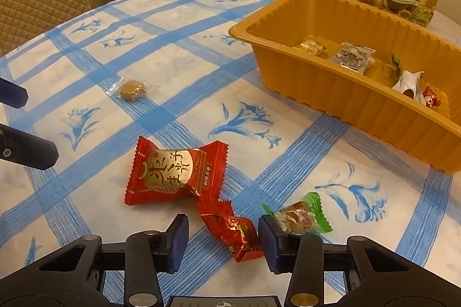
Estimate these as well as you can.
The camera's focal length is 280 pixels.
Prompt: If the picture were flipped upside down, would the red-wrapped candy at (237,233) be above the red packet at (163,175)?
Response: Yes.

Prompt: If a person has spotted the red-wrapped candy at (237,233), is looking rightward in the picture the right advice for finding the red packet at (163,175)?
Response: No.

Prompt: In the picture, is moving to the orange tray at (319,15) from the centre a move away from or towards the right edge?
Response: Towards.

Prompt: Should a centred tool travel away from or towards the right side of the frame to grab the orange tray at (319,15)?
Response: Towards.

